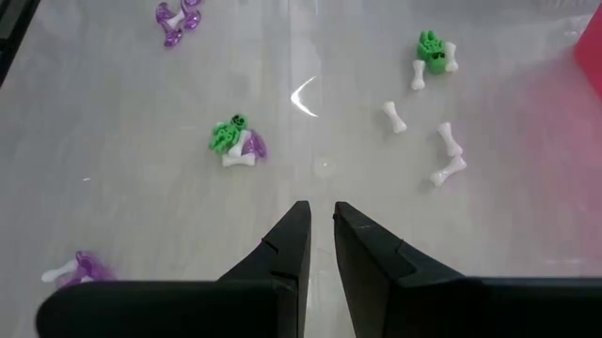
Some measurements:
To grasp the white bone at [456, 165], the jaws have to slide right.
The along-axis distance from the fingertips to the white bone at [456, 165] works out to nine centimetres.
